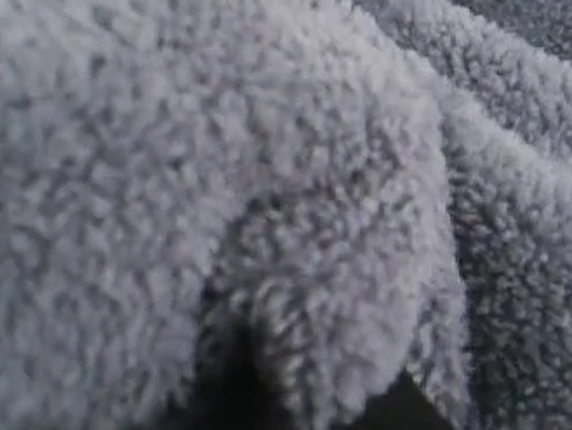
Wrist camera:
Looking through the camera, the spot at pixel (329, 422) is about 3.7 in away.
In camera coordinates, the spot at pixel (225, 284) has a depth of 3.8 in.
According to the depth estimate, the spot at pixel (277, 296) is 3.7 in from the camera.
